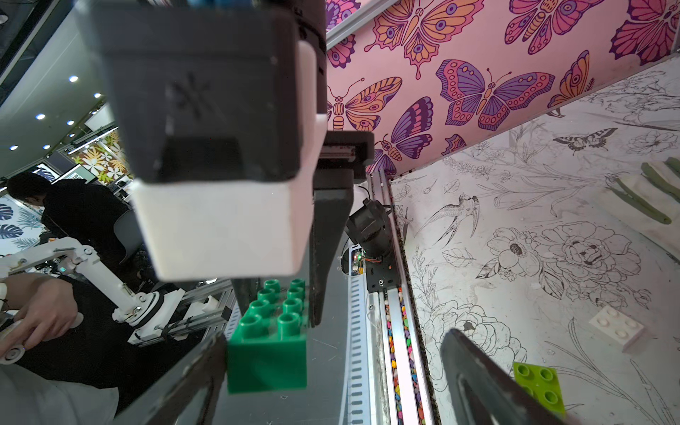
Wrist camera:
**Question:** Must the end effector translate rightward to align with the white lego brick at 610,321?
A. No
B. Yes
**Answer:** B

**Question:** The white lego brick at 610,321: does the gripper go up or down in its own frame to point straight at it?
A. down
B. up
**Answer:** A

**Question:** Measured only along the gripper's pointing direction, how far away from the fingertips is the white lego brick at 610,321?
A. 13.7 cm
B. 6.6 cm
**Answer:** A

